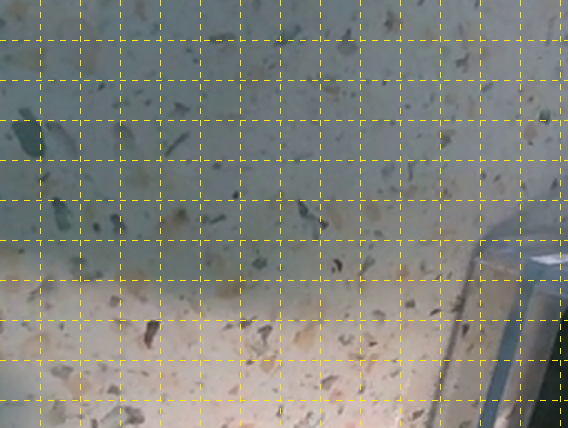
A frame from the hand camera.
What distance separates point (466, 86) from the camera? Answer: about 12.4cm
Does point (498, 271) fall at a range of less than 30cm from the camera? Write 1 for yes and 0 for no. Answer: 1
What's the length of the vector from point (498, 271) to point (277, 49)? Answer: about 5.8cm
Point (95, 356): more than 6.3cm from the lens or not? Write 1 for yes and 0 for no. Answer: 1
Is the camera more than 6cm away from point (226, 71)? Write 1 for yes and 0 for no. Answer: 1
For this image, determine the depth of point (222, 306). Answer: about 11.0cm
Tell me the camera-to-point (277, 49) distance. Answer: about 10.4cm
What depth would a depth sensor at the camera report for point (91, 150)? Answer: about 9.3cm
